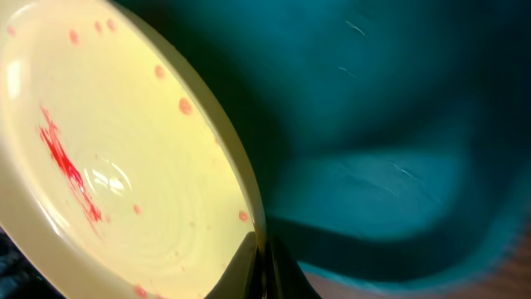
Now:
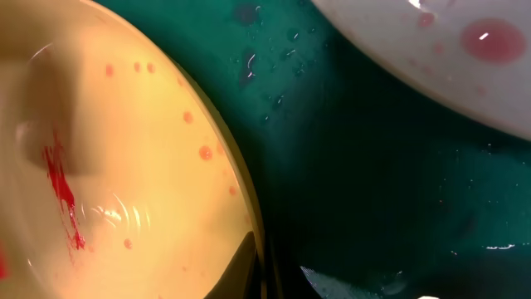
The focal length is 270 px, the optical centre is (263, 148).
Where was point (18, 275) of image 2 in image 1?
out of view
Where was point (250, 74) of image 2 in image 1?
out of view
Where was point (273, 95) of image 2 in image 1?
out of view
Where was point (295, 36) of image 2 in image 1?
out of view
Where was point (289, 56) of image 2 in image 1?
out of view
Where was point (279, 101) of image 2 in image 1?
out of view
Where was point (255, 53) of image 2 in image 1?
out of view
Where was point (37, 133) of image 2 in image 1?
out of view
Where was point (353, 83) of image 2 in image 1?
out of view
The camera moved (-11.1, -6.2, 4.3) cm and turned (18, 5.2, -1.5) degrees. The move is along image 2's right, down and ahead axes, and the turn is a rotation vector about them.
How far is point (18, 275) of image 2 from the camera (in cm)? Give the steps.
Match in image 1: out of view, so can't triangulate
Depth by eye ~ 15.2 cm
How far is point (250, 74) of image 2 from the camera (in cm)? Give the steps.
Match in image 1: out of view, so can't triangulate
Depth by eye ~ 9.1 cm
